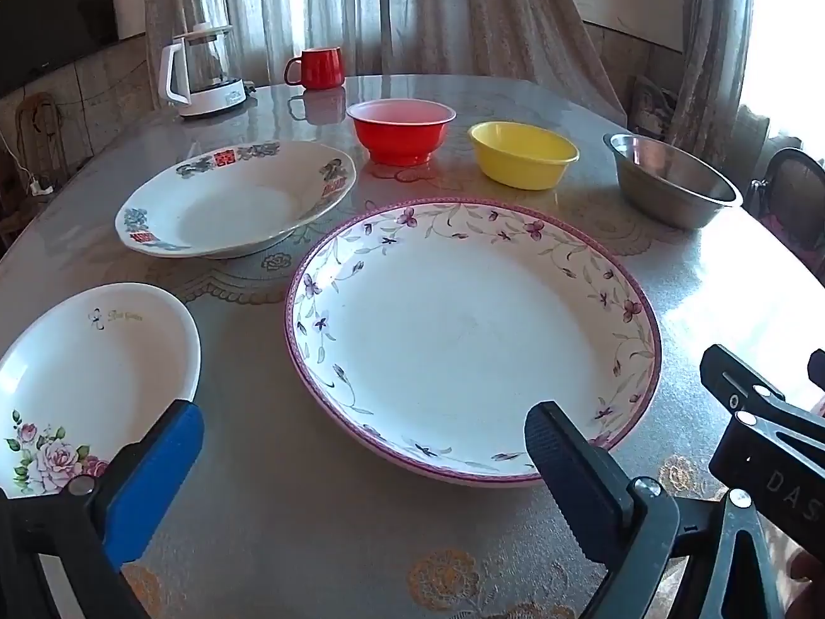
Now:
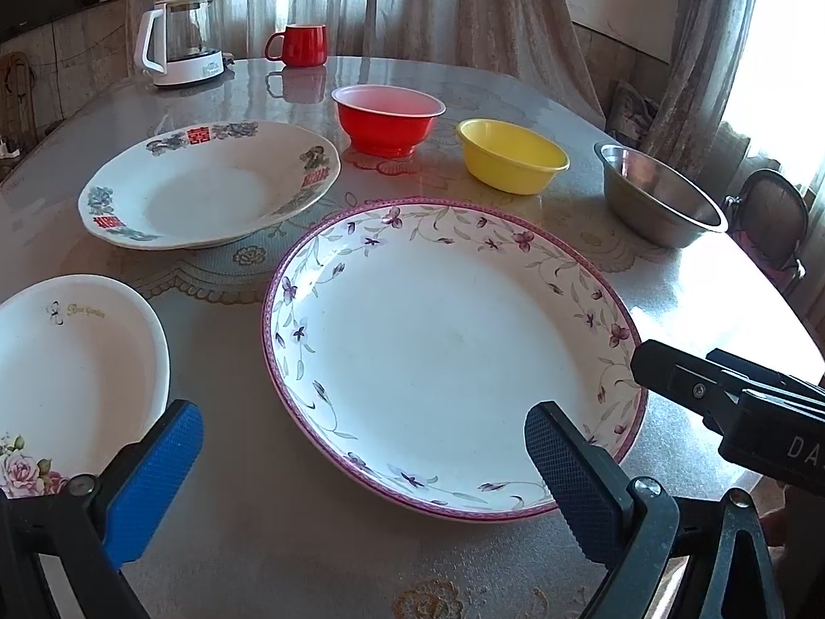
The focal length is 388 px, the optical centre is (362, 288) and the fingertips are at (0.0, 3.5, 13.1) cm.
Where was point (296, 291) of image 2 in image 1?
[317, 287]
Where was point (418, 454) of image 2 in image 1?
[433, 428]
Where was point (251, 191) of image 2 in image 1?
[276, 204]
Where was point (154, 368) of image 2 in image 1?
[186, 362]
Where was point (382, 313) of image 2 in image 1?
[399, 303]
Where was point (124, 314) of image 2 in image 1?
[161, 316]
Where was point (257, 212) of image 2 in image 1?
[281, 221]
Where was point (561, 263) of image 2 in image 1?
[572, 247]
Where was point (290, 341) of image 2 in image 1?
[312, 330]
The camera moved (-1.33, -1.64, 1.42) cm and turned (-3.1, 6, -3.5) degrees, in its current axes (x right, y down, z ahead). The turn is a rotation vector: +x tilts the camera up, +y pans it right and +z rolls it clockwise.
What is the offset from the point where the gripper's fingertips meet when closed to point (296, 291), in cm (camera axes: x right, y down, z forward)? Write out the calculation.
Match in image 1: (317, 287)
Lens distortion: small
Without the rotation = (317, 287) rotated by (3.1, -6, 3.5) degrees = (276, 262)
Parallax in y = 262 - 291 = -29 px
Pixels from centre = 262 - 288 = -26 px
Depth = (focal length * move down - pixels from centre * move ahead) / parallax = (388 * (-1.64) - (-26) * 1.42) / (-29) = (-636.32 - (-36.92)) / (-29) = -599.4 / (-29) = 20.7 cm
Right of the camera = (x - centre x) * depth / focal length = (296 - 362) * 20.7 / 388 = -3.5 cm
Down from the camera = (y - centre y) * depth / focal length = (291 - 288) * 20.7 / 388 = 0.2 cm
From the fingertips = (right, down, depth) - fingertips = (-3.5, 0.2, 20.7) - (0.0, 3.5, 13.1) = (-3.5, -3.3, 7.6) cm
Between the fingers? no
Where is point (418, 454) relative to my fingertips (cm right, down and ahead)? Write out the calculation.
Match in image 1: (433, 428)
Lens distortion: too large to triangulate
Estimated depth ~ 15.2 cm
Right of the camera ~ 2.4 cm
Down from the camera ~ 7.0 cm
From the fingertips = (right, down, depth) - fingertips = (2.4, 7.0, 15.2) - (0.0, 3.5, 13.1) = (2.4, 3.5, 2.1) cm
Between the fingers? no
